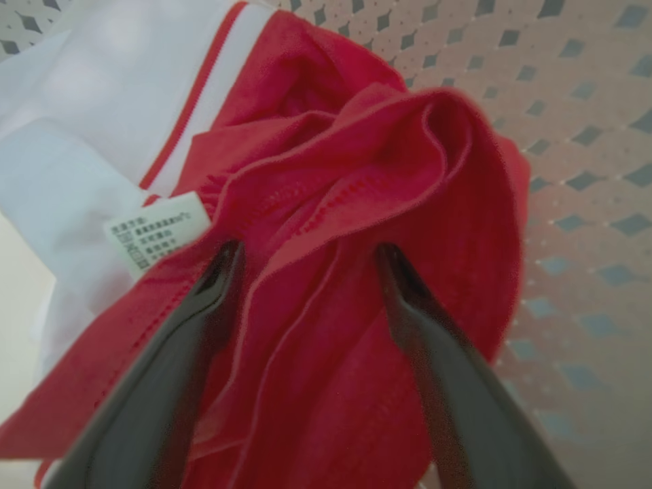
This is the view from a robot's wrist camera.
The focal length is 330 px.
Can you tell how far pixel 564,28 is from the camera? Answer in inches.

Its depth is about 3.8 in.

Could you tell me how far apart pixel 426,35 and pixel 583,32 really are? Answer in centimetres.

roughly 5.0 cm

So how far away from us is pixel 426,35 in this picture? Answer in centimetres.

Pixel 426,35 sits about 12.5 cm away.

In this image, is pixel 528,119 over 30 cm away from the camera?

No.

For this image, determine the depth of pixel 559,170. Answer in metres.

Roughly 0.113 m from the viewpoint.

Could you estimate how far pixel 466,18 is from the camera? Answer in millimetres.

Its depth is about 112 mm.

